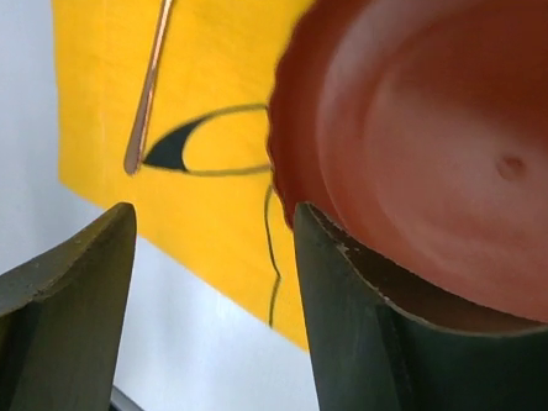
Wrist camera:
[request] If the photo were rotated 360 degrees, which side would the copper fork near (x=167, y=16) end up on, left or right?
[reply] Left
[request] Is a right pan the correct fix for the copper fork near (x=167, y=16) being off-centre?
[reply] No
